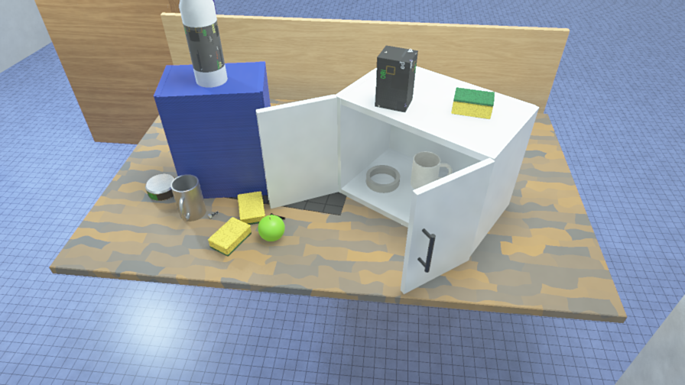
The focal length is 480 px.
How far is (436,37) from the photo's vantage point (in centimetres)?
162.0

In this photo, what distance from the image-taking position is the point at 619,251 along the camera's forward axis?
2.127 metres

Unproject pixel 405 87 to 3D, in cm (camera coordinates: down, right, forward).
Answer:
(-23.5, 14.1, 107.2)

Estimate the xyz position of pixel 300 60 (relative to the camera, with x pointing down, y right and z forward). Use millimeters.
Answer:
(-476, -150, 1732)

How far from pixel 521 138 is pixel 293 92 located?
965 millimetres

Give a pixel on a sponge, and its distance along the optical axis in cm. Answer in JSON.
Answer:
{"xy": [251, 208], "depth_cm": 128.7}

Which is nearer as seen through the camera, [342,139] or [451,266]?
[451,266]

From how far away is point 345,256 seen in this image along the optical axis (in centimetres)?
119.8

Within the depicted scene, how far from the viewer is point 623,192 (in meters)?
2.419

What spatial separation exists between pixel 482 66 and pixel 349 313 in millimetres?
1047

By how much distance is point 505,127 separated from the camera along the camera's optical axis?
1.067 metres

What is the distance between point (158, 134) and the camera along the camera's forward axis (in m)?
1.597

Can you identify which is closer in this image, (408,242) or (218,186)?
(408,242)

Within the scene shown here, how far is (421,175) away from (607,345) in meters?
1.090

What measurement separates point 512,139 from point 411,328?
3.363 feet

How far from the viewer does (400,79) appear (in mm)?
1063

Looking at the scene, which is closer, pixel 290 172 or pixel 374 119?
pixel 290 172

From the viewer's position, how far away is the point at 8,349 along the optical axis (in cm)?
178.0

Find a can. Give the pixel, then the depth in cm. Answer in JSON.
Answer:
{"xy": [160, 187], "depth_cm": 134.0}
